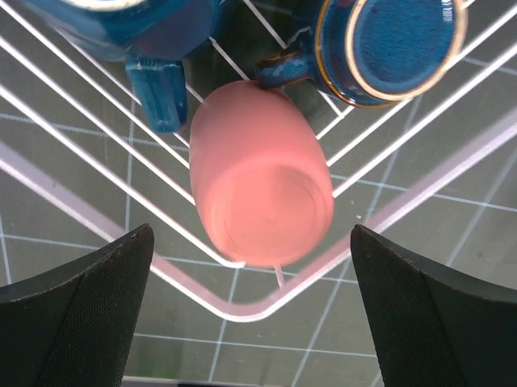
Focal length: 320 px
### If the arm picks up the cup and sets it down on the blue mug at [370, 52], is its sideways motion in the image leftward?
No.

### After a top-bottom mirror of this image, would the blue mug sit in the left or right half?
Right.

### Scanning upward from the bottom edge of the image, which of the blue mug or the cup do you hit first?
The cup.

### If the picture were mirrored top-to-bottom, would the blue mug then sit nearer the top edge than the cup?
No.

